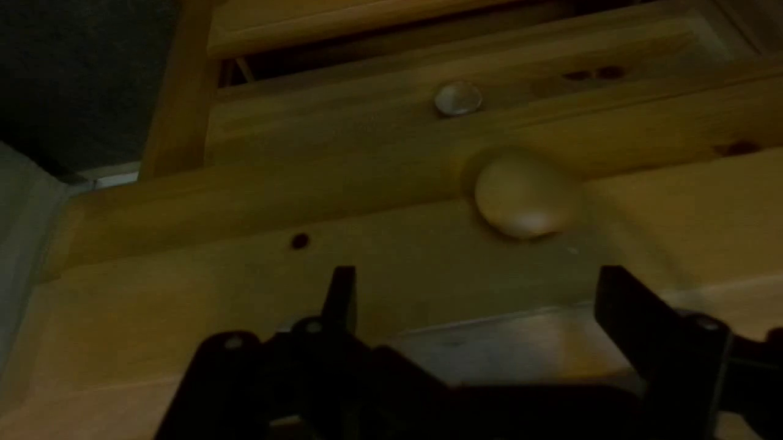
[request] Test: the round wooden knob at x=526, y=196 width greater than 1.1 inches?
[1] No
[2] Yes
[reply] [2] Yes
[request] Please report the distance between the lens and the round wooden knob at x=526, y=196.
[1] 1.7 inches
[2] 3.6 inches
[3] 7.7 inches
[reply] [3] 7.7 inches
